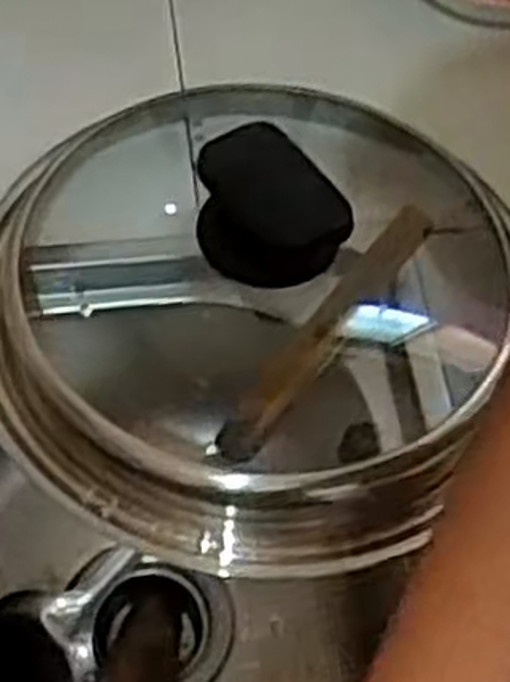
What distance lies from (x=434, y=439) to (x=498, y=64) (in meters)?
0.339

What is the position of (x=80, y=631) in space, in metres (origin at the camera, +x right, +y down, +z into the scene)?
(-0.104, 0.171, 0.702)

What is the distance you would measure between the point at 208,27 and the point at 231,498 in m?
0.541

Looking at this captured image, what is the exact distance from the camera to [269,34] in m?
1.054

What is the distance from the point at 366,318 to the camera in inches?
34.31

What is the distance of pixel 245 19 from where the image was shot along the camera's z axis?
102.4cm

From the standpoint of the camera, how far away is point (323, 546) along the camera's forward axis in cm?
61.7

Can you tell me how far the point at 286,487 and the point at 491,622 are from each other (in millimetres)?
182

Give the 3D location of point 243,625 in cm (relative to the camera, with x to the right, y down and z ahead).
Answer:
(-0.8, 18.2, 76.8)

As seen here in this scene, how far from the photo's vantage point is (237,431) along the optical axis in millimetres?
699

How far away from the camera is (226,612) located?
2.540 feet

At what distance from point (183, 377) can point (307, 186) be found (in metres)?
0.228

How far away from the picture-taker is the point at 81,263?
2.329ft

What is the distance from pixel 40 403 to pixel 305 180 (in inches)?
7.44

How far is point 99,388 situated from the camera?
31.79 inches

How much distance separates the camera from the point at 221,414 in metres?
0.802

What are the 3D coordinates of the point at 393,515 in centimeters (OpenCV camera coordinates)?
(7.1, 9.0, 62.2)

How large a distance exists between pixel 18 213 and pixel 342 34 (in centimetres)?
50.5
